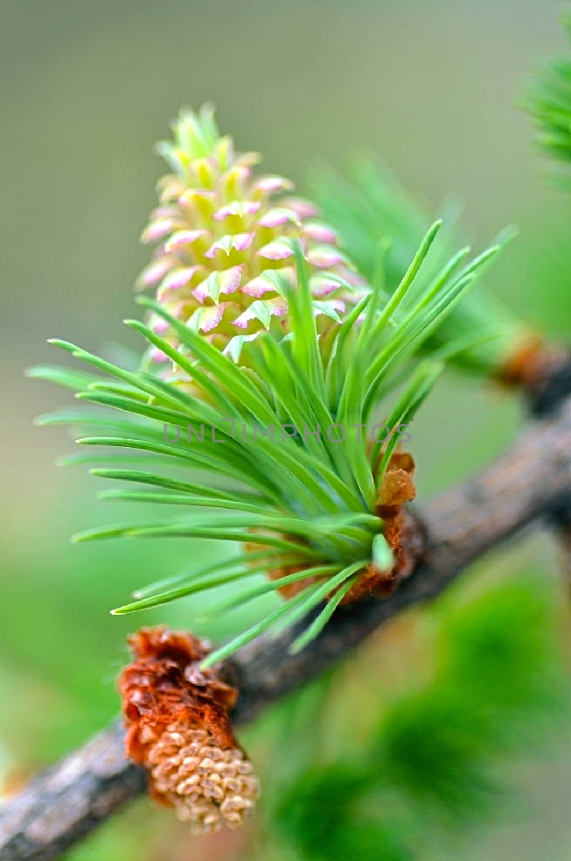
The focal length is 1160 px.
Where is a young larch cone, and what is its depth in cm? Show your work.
Location: (234, 241)
Endpoints: (163, 141), (322, 325)
Size in the image = √((322 − 163)² + (325 − 141)²) = 243 px
Real size ≈ 1.2 cm
Distance = focal length × real size ÷ size in the image = 1160 × 1.2 ÷ 243 = 5.7 cm
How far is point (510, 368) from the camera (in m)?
0.075
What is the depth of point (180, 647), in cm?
5.9
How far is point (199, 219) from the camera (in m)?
0.058
